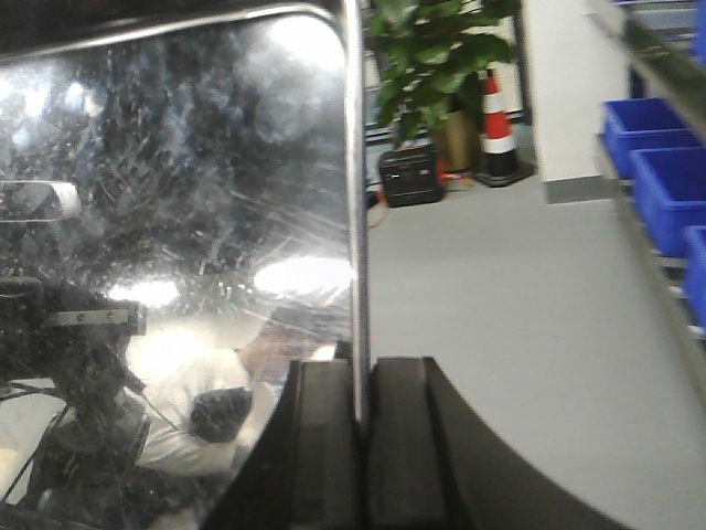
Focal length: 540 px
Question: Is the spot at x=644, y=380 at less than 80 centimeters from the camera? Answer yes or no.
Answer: no

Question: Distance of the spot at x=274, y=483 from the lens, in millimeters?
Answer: approx. 74 millimeters

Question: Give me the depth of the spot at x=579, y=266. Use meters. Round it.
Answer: approx. 1.78 meters

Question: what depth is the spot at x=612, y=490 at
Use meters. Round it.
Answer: approx. 1.12 meters

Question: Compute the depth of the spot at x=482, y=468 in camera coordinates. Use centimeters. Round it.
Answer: approx. 7 centimeters

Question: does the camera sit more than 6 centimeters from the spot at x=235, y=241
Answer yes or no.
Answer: yes

